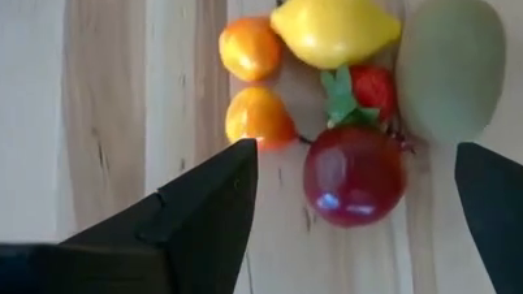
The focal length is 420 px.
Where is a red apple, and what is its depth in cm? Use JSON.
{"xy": [353, 176], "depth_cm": 17.6}
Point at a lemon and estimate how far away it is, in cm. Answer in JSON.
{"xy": [336, 22], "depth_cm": 19.3}
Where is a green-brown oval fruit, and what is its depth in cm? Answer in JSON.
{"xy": [450, 69], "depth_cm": 18.3}
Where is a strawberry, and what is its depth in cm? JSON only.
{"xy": [374, 91], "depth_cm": 19.6}
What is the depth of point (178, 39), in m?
0.224
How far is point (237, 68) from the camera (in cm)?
20.3
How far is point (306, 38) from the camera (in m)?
0.195
